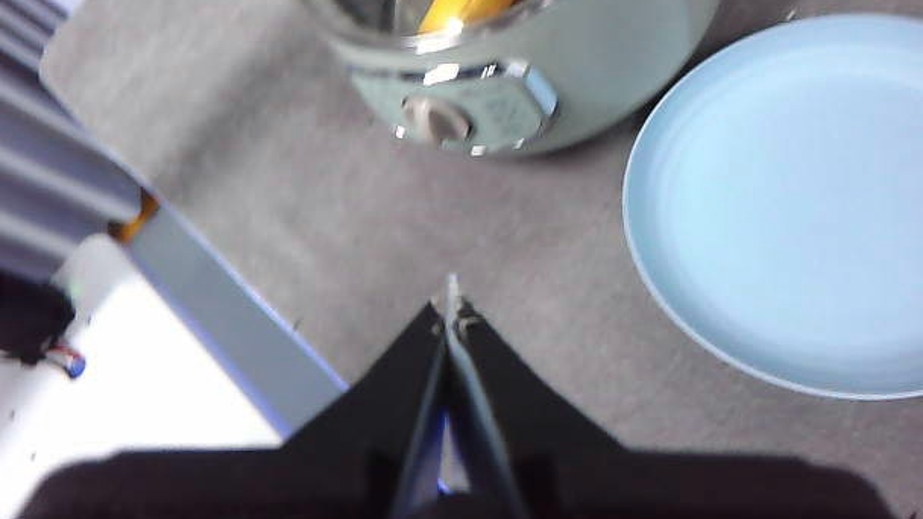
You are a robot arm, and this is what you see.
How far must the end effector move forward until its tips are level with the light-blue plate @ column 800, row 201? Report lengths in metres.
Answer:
about 0.211 m
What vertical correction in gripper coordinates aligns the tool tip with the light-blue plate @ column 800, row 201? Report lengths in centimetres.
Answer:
down: 6.4 cm
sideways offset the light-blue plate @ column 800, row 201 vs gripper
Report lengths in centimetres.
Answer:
right: 18.2 cm
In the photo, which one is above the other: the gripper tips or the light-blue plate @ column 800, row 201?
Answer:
the light-blue plate @ column 800, row 201
